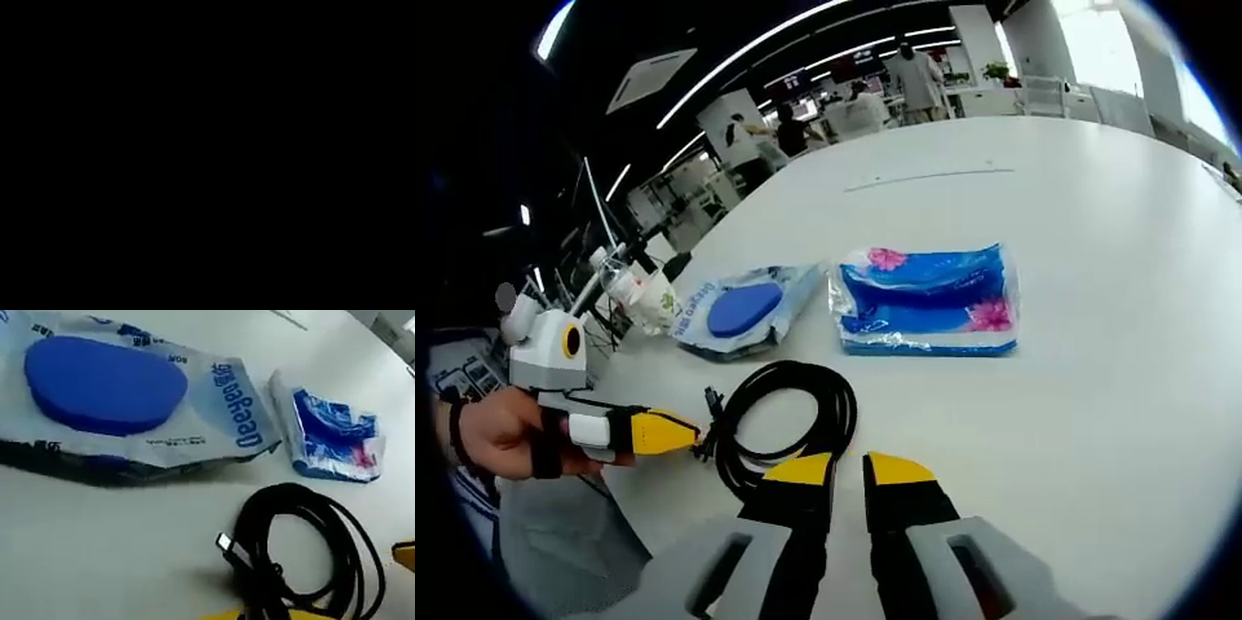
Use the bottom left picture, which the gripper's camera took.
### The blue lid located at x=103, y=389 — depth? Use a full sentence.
The distance between the lens and the blue lid located at x=103, y=389 is 15.9 centimetres.

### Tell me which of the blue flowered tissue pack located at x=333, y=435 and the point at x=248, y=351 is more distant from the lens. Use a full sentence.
Measured from the camera, the farther of the blue flowered tissue pack located at x=333, y=435 and the point at x=248, y=351 is the point at x=248, y=351.

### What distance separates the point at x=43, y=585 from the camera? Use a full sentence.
The camera sees the point at x=43, y=585 at a depth of 10.3 centimetres.

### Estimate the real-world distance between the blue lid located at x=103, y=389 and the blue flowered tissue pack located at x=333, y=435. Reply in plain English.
Straight-line distance, the blue lid located at x=103, y=389 to the blue flowered tissue pack located at x=333, y=435: 20.1 centimetres.

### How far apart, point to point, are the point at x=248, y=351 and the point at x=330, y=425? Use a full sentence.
From the point at x=248, y=351 to the point at x=330, y=425 it is 12.4 centimetres.

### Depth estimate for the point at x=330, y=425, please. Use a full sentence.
Judging by eye, the point at x=330, y=425 is 24.6 centimetres from the camera.

